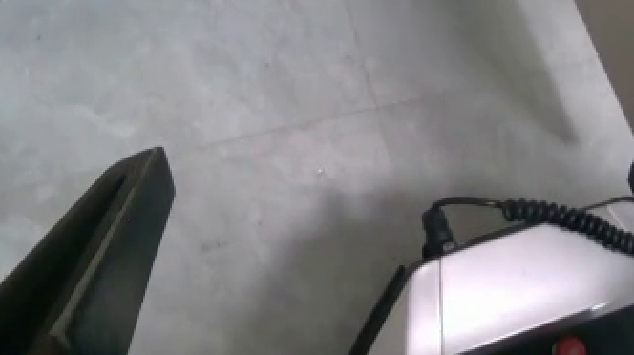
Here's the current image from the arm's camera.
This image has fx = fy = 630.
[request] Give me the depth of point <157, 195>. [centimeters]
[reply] About 17.9 cm.
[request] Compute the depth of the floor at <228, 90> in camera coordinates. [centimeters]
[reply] About 86.8 cm.
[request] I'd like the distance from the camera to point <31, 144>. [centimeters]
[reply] About 83.1 cm.
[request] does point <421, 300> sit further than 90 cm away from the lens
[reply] No.
